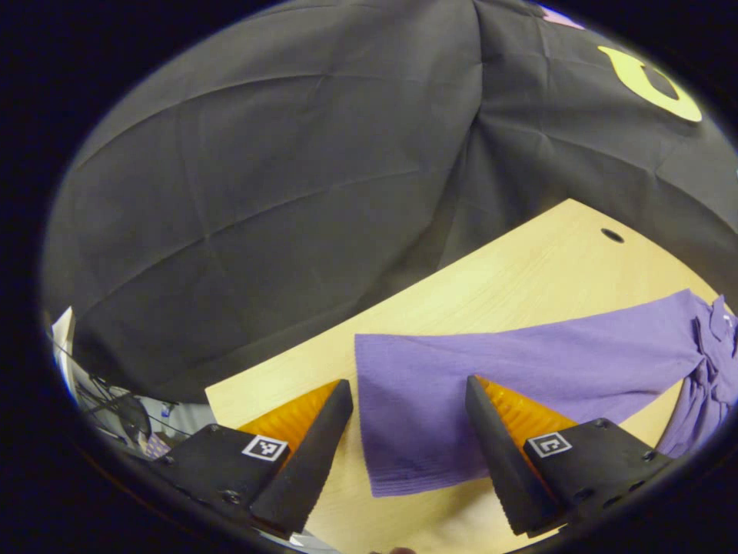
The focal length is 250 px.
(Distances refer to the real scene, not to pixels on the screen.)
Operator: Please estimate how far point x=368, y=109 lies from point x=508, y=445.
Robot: 75.6cm
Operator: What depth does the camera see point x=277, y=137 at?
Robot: 47.2cm
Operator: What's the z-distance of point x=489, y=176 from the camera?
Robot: 79.1cm
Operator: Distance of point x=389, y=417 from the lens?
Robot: 13.3cm
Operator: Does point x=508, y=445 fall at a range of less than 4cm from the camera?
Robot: no
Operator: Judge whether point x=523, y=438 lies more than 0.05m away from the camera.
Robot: yes
